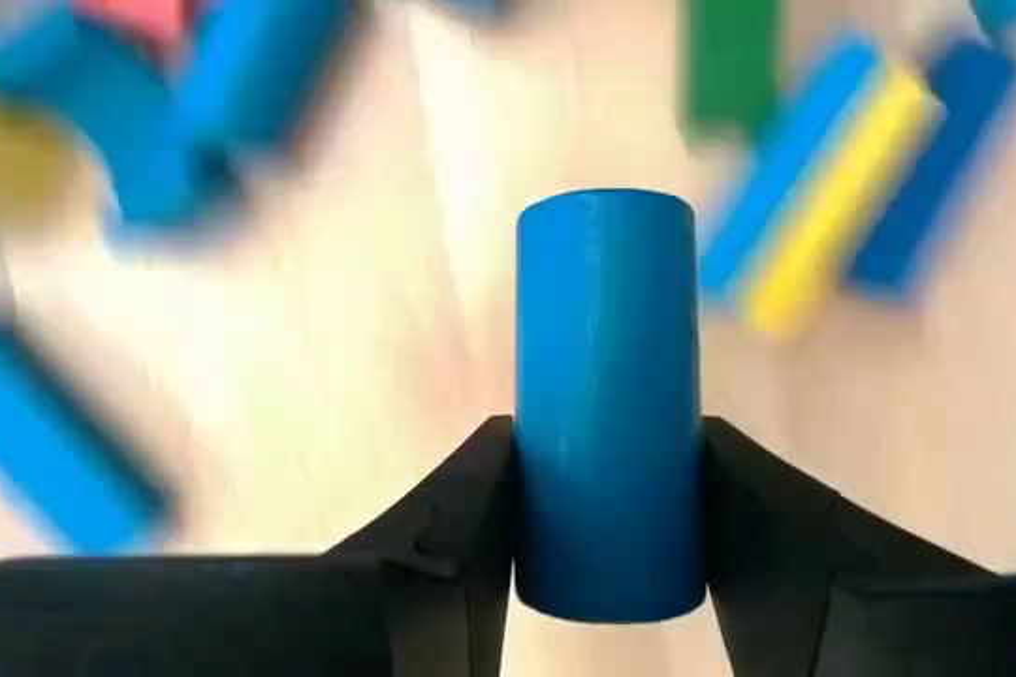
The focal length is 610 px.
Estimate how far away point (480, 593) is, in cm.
6.9
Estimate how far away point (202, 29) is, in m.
0.157
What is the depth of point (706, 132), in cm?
16.8
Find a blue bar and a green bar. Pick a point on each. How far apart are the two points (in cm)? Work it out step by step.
Blue bar: at (606, 241), depth: about 8.7 cm
Green bar: at (732, 64), depth: about 16.1 cm
Gap in the image plane: about 7.4 cm
Depth gap = 16.1 - 8.7 = 7.4 cm
Distance = sqrt(gap in the image plane^2 + depth gap^2) = sqrt(7.4^2 + 7.4^2) = 10.5 cm
